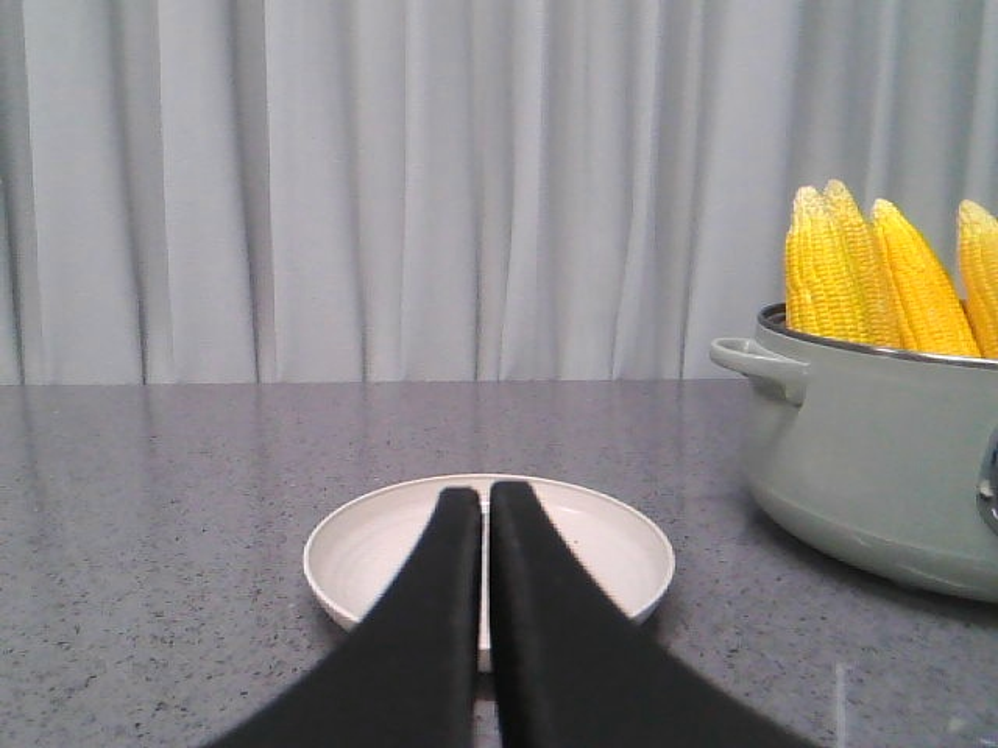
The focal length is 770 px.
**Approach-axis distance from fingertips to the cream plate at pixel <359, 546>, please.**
270 mm or so.

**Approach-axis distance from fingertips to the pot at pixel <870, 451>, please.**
253 mm or so.

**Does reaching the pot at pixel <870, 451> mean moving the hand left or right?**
Hmm, right.

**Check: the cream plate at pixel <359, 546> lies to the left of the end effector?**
Yep.

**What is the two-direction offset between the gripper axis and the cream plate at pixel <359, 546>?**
Shift 65 mm left and 200 mm down.

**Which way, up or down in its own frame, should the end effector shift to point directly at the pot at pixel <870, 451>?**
The gripper should go down.

